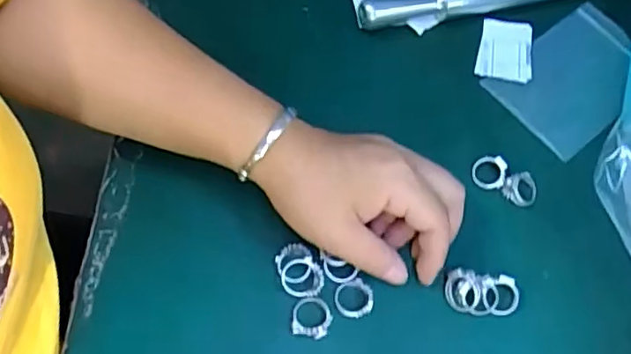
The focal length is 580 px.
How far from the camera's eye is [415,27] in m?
0.429

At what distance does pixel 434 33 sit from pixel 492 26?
0.146ft

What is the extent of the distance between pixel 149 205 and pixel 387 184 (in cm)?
14.9

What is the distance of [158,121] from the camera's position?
322 millimetres

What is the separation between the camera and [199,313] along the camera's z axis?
1.106ft

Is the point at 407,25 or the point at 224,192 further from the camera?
the point at 407,25

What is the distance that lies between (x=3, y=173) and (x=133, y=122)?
4.11 inches

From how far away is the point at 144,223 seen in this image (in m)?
0.355

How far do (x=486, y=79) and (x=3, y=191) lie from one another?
1.034ft

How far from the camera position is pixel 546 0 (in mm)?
445

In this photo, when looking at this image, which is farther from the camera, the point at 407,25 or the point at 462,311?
the point at 407,25

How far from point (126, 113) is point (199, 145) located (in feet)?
0.143

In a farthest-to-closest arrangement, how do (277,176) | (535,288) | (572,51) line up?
(572,51) → (535,288) → (277,176)

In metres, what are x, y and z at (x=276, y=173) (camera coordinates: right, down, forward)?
(-0.021, -0.002, 0.320)

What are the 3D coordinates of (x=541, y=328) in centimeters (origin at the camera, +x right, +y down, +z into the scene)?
(13.3, 8.9, 34.5)

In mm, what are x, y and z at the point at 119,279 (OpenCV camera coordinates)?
(-115, 60, 342)

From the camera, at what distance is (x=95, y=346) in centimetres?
32.4

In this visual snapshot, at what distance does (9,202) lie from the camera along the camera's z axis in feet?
0.762

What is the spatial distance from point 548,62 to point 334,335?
0.247 m

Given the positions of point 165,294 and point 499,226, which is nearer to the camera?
point 165,294

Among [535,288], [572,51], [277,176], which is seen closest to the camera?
[277,176]

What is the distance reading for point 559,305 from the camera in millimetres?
352

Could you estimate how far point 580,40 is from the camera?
16.35 inches
